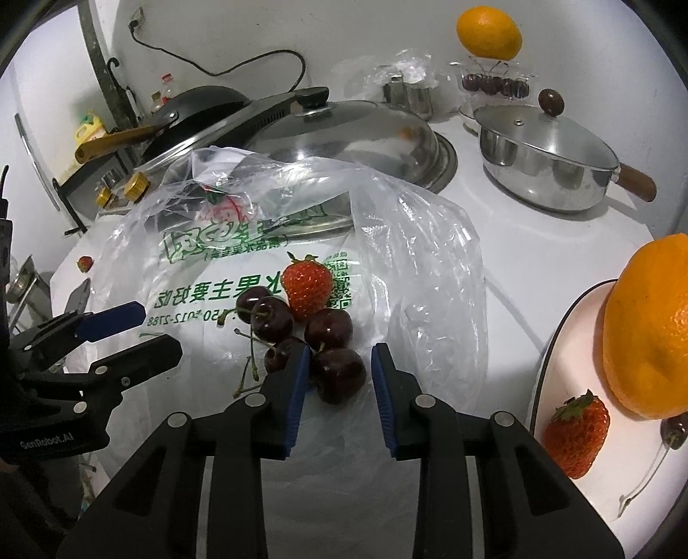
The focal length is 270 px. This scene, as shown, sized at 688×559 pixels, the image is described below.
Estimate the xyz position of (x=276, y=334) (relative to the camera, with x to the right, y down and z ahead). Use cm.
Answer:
(-3.5, 2.9, 14.2)

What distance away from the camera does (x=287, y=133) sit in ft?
0.87

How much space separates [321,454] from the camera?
113 mm

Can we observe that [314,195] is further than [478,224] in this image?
No

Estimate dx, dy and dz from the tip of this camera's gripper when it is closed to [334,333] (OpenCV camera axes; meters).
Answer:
(-0.004, -0.009, 0.008)

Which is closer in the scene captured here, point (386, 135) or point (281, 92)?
point (386, 135)

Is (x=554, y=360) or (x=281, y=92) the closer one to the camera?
(x=554, y=360)

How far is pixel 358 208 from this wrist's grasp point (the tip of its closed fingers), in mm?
82

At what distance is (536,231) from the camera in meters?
0.18

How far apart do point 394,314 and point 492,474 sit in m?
0.08

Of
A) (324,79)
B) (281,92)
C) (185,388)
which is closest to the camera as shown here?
(185,388)

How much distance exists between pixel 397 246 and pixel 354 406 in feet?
0.28

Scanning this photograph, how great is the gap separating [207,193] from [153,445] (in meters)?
0.23

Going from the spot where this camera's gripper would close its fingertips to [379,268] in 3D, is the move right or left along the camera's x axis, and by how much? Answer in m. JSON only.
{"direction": "right", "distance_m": 0.020}

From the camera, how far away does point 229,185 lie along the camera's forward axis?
0.690 ft

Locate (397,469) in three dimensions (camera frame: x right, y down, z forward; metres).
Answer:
(0.028, 0.090, 0.101)

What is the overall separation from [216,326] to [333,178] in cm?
13.6

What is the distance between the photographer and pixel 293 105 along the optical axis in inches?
17.88

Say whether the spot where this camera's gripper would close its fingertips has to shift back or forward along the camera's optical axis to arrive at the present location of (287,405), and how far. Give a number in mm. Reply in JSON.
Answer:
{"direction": "back", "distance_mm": 52}

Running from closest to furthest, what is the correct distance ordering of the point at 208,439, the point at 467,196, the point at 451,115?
the point at 208,439
the point at 467,196
the point at 451,115

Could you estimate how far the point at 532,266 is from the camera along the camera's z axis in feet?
0.52

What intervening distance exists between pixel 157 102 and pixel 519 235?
3.282 ft

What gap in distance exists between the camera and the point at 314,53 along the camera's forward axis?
16.34 inches

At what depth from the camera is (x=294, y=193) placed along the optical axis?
18.2 cm

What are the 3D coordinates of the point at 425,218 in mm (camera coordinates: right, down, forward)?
(44, -32, 128)

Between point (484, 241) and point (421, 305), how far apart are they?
0.378 feet

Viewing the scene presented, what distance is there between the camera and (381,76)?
320mm
